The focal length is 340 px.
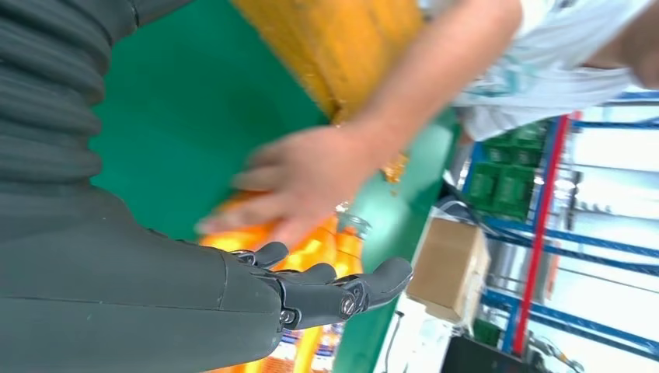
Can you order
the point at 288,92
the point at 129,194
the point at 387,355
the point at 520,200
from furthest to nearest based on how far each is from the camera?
1. the point at 520,200
2. the point at 387,355
3. the point at 288,92
4. the point at 129,194

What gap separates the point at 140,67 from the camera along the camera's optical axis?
0.270 metres

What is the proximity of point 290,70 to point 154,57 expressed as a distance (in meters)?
0.155

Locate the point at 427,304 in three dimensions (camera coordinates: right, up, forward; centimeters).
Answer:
(22.0, -25.5, 74.5)

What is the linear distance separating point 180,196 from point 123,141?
0.068 meters

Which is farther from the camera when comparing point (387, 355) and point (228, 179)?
point (387, 355)

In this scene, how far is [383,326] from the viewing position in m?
0.688

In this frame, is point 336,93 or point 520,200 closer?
point 336,93

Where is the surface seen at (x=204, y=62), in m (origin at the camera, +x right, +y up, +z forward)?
(-0.115, 0.119, 0.311)

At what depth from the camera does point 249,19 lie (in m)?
0.340

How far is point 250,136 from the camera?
0.363m

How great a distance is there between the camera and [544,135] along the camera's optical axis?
92.51 inches

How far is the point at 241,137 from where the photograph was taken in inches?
13.92

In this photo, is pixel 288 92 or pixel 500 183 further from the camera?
pixel 500 183

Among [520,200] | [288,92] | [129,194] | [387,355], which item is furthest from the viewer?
[520,200]

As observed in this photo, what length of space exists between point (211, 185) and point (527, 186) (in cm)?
236.2

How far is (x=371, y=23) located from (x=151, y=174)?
1.239 feet

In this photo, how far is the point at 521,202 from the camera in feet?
7.165

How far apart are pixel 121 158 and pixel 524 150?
264.6cm

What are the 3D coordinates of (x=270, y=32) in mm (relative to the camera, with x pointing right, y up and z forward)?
(-63, 171, 361)

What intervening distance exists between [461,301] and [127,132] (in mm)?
702

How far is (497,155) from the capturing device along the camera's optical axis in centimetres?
248.3

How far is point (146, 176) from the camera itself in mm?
288
